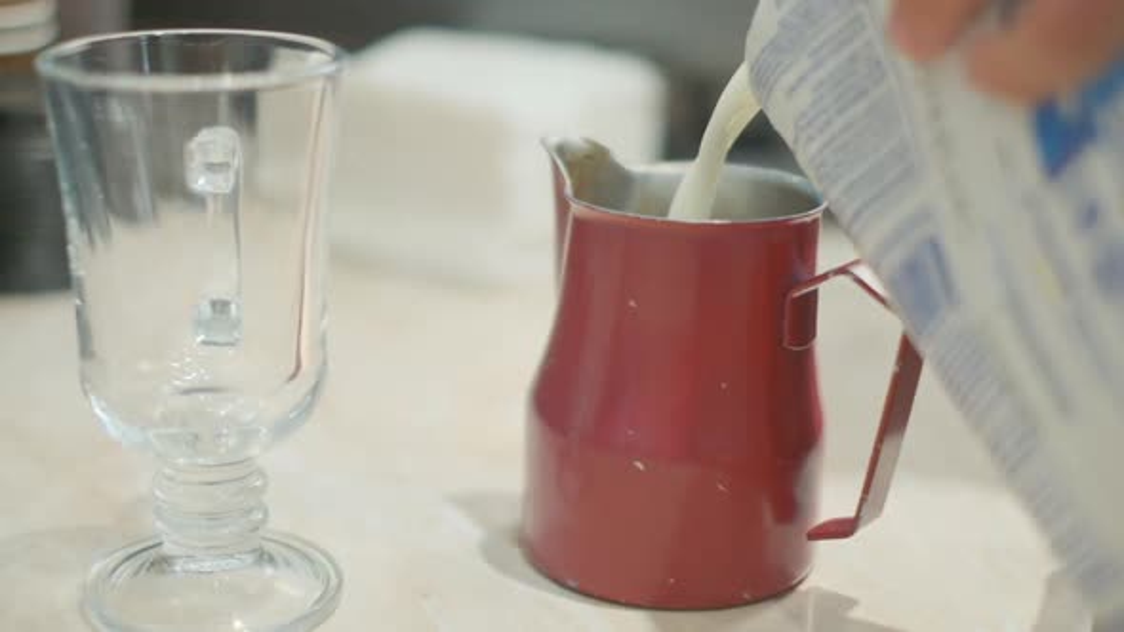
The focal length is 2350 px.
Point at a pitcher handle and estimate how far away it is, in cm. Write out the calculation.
Pixel: (890, 410)
Edge pixels: (837, 269), (881, 514)
Size in pixels = √((881 - 837)² + (514 - 269)²) = 249 px
Real size ≈ 6.3 cm
Depth = focal length · real size / size in pixels = 2350 · 6.3 / 249 = 59.5 cm
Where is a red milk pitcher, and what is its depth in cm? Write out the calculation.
Pixel: (686, 391)
Edge pixels: (682, 166), (690, 608)
Size in pixels = √((690 - 682)² + (608 - 166)²) = 442 px
Real size ≈ 11.3 cm
Depth = focal length · real size / size in pixels = 2350 · 11.3 / 442 = 60.1 cm
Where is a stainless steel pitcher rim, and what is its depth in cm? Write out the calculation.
Pixel: (679, 168)
Edge pixels: (557, 168), (827, 206)
Size in pixels = √((827 - 557)² + (206 - 168)²) = 273 px
Real size ≈ 7.3 cm
Depth = focal length · real size / size in pixels = 2350 · 7.3 / 273 = 62.8 cm
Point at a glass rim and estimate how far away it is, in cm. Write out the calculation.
Pixel: (187, 79)
Edge pixels: (35, 63), (340, 63)
Size in pixels = 340 - 35 = 305 px
Real size ≈ 7.3 cm
Depth = focal length · real size / size in pixels = 2350 · 7.3 / 305 = 56.2 cm
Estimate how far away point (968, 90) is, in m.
0.503
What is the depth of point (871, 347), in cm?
81.0
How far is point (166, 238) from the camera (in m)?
0.600
